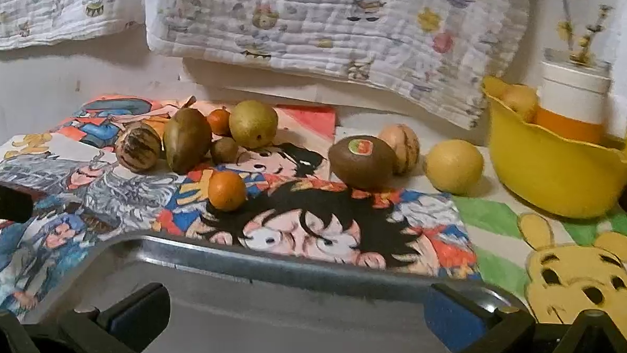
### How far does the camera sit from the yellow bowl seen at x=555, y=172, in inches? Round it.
It's roughly 12 in from the lens.

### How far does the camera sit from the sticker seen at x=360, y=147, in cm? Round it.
It's 36 cm away.

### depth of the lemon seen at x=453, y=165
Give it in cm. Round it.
The depth is 36 cm.

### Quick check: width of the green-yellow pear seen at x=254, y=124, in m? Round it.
Probably around 0.06 m.

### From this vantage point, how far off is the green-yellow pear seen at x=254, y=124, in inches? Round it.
It's about 16 in away.

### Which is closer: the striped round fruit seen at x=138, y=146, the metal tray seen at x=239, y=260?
It's the metal tray.

